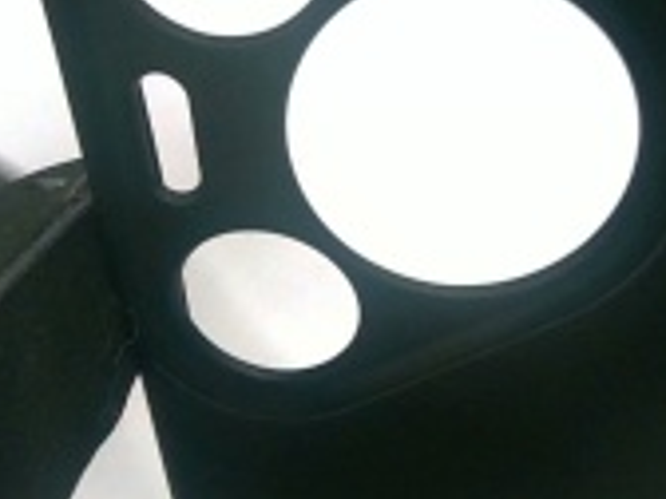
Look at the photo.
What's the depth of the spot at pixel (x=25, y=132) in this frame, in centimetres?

41.7 cm.

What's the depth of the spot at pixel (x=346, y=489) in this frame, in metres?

0.094 m.

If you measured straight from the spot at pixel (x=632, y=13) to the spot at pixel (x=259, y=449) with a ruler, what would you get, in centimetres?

5.8 cm.

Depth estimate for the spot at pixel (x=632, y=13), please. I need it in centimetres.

6.7 cm.

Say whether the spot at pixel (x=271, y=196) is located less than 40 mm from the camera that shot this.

No.

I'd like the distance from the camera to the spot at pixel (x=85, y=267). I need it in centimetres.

8.2 cm.

